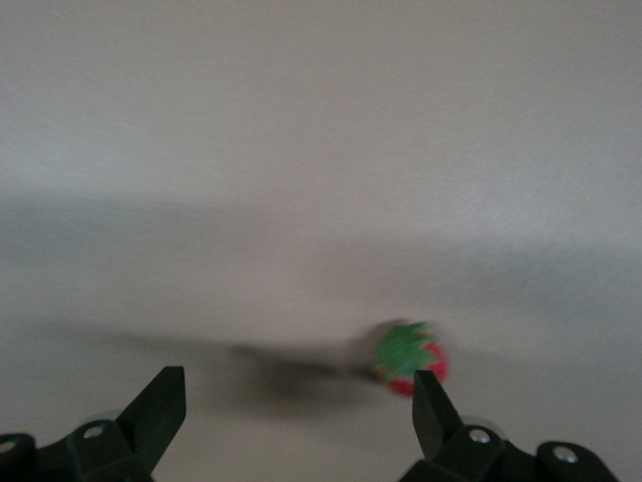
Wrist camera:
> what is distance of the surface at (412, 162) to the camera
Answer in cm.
Depth: 17.9 cm.
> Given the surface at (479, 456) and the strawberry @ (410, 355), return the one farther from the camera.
The strawberry @ (410, 355) sits farther back.
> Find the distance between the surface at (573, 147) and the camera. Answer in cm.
It's roughly 18.1 cm from the lens.
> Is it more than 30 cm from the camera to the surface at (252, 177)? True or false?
False
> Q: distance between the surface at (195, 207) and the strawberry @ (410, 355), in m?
0.116 m
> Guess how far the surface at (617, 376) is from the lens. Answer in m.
0.188 m.
